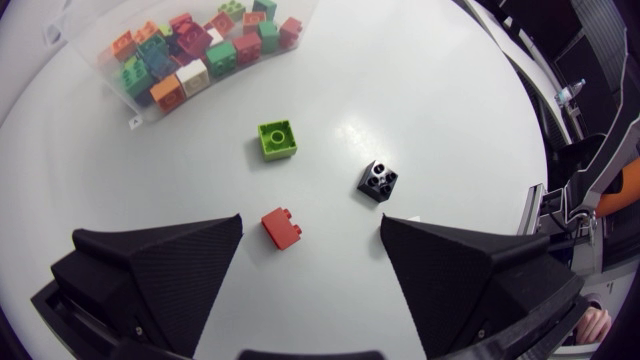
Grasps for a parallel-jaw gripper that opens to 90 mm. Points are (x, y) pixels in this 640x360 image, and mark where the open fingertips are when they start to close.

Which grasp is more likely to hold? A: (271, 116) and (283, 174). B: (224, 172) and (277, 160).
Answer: A

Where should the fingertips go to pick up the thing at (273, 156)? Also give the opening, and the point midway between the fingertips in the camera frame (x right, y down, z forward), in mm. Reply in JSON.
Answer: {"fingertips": [[250, 149], [300, 138]], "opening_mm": 54, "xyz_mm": [-35, -19, 228]}

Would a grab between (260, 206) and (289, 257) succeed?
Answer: Yes

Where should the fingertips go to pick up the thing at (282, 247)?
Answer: [[259, 241], [302, 215]]

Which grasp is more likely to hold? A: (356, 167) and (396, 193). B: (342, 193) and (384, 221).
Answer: A

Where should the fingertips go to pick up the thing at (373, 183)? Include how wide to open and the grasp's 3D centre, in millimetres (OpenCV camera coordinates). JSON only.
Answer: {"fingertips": [[355, 169], [394, 195]], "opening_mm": 55, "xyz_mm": [70, 22, 238]}

